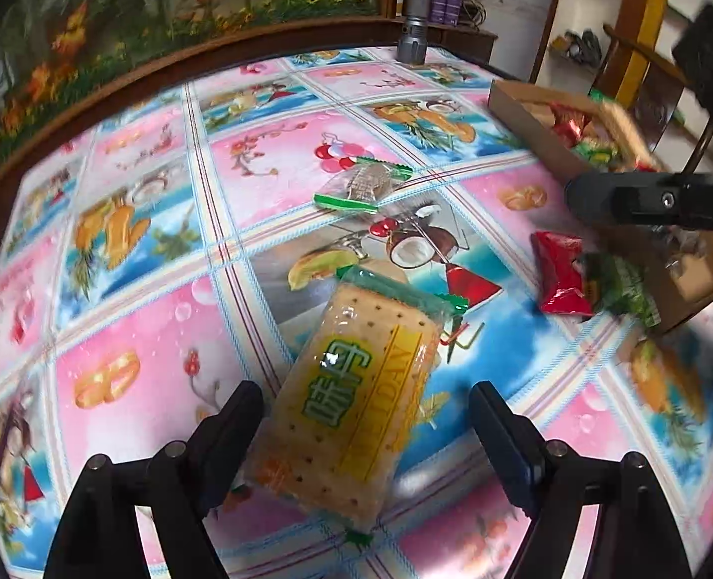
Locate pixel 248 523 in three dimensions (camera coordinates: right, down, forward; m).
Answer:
(-0.043, 0.090, 0.089)

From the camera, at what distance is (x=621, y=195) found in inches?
4.33

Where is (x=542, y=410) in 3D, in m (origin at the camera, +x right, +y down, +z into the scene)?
(0.085, 0.055, 0.114)

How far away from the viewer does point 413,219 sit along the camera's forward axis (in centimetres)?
17.5

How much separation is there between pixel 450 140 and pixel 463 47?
4.679ft

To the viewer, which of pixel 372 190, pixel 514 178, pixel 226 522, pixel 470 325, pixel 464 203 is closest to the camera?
pixel 226 522

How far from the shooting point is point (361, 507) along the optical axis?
82 millimetres

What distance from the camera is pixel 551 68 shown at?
86.8 cm

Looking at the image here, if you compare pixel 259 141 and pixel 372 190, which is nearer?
pixel 372 190

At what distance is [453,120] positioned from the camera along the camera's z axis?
264mm

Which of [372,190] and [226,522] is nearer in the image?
[226,522]

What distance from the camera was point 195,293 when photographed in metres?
0.15

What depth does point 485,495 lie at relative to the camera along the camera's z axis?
0.10m

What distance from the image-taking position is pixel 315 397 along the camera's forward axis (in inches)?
3.96

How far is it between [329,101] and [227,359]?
0.898 feet

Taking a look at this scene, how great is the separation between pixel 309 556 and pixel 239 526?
0.098 ft

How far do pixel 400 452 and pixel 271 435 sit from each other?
0.147ft
